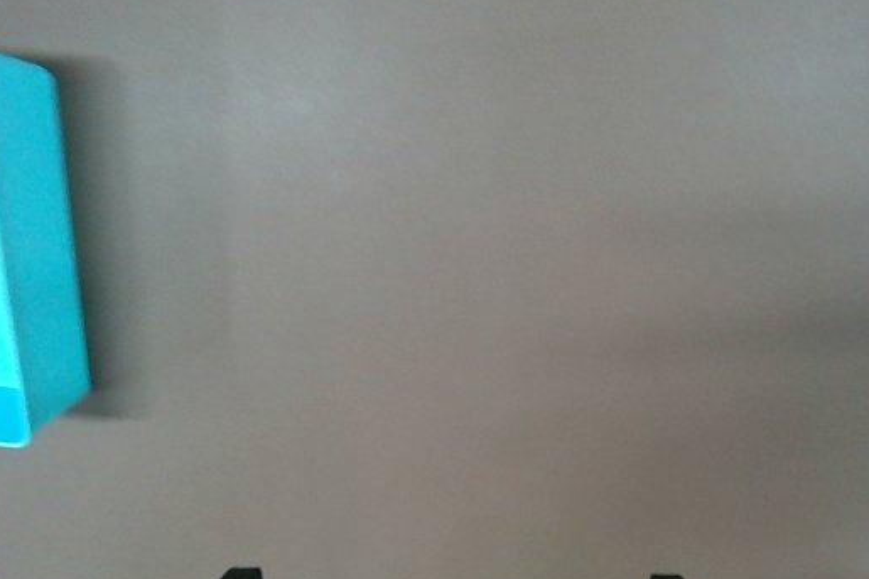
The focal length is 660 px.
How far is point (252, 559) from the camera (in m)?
0.70
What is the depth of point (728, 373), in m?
0.62
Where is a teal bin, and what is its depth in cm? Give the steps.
Position in the image: (17, 318)
Opposite edges: (21, 61), (21, 444)
Apparent size = 444 - 61 = 383 px
True size ≈ 31.6 cm
Distance = focal length × true size / apparent size = 660 × 31.6 / 383 = 54.5 cm
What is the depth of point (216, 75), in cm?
55.3
